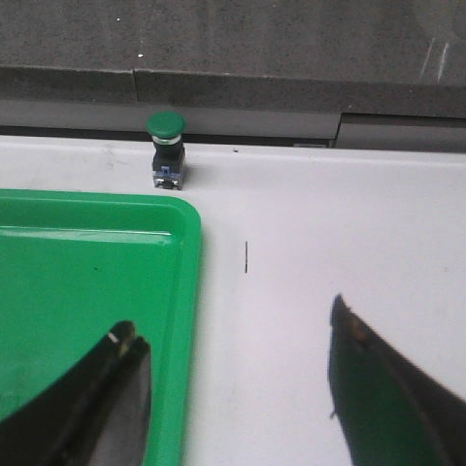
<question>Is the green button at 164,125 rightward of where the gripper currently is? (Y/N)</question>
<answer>N.</answer>
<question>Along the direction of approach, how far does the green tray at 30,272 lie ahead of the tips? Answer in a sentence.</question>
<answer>Only counting the approach direction, the green tray at 30,272 is forward of the fingertip plane by 288 millimetres.</answer>
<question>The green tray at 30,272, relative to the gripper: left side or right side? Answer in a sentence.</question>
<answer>In this image, the green tray at 30,272 sits on the gripper's left.</answer>
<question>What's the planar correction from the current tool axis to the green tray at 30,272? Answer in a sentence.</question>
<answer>The sideways and vertical offset from the gripper's axis to the green tray at 30,272 is 181 millimetres left and 123 millimetres down.</answer>
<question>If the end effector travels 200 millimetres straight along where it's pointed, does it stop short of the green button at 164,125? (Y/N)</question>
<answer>Y.</answer>
